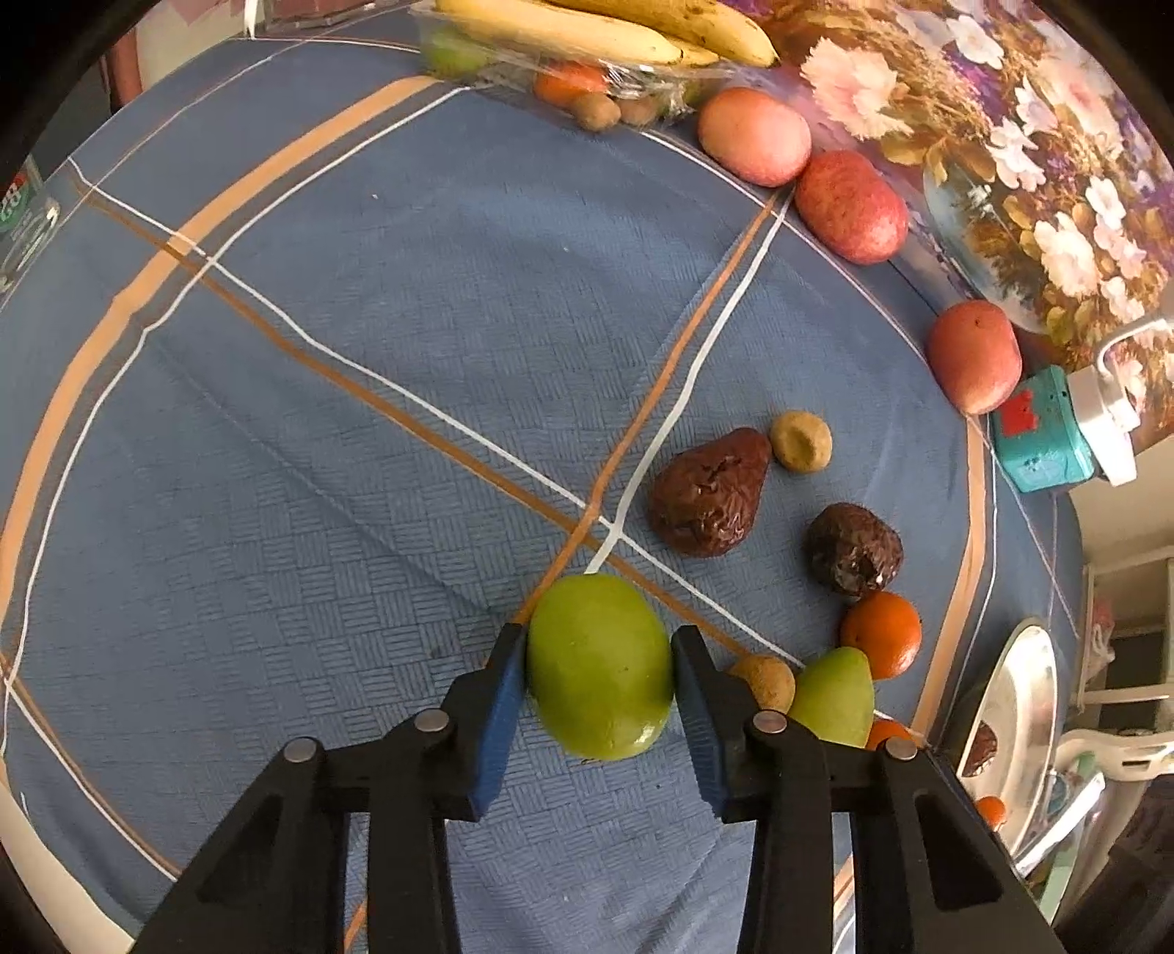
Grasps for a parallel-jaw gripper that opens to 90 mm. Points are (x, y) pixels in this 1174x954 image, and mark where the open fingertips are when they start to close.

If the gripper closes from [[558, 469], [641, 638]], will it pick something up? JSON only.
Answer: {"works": false, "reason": "misses"}

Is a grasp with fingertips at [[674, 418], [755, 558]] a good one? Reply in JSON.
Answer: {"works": true}

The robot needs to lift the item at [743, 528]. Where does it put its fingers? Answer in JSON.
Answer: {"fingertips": [[679, 419], [752, 567]]}

